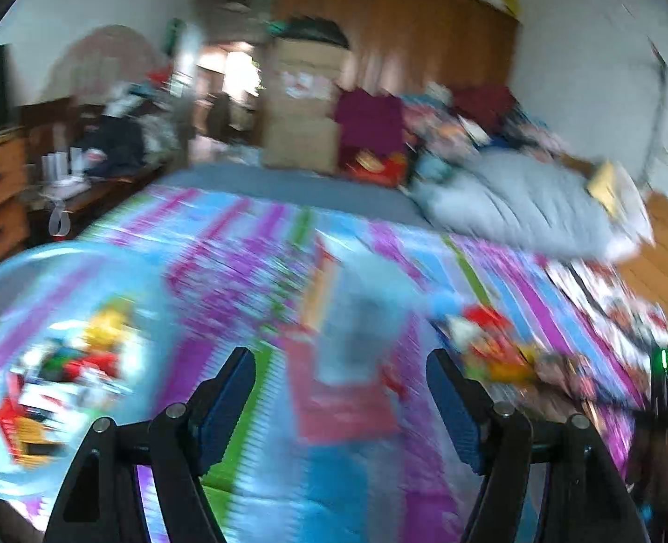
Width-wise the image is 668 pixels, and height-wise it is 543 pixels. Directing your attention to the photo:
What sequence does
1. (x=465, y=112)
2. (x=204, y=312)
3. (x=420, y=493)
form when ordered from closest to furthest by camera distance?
(x=420, y=493) < (x=204, y=312) < (x=465, y=112)

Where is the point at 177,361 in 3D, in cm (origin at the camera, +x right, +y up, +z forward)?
(-20.1, -11.3, 31.3)

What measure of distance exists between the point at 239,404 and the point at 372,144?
5.398 feet

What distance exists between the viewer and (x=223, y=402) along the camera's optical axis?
0.08 metres

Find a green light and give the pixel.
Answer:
(664, 364)

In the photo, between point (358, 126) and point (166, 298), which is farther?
point (358, 126)

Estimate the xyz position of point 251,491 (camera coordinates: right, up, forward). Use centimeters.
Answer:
(-7.9, -20.3, 19.9)

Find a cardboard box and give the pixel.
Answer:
(303, 107)

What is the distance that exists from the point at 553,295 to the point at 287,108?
1.62 metres

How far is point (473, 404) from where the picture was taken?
0.07 meters

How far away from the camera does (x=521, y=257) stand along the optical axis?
86.2 cm

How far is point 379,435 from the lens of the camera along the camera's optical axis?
0.28 meters

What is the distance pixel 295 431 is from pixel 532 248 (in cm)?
102.3

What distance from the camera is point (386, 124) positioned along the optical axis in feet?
4.90

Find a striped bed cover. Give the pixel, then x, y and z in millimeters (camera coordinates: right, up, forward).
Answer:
[233, 256], at (-203, 30, 556)

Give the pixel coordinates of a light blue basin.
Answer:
(5, 289)

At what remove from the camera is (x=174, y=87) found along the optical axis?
5.094ft

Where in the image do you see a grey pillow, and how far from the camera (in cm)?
[522,205], 89.1 cm

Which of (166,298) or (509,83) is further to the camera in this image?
(509,83)

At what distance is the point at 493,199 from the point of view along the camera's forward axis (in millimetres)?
938

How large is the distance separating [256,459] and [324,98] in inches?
69.11

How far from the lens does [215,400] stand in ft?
0.25
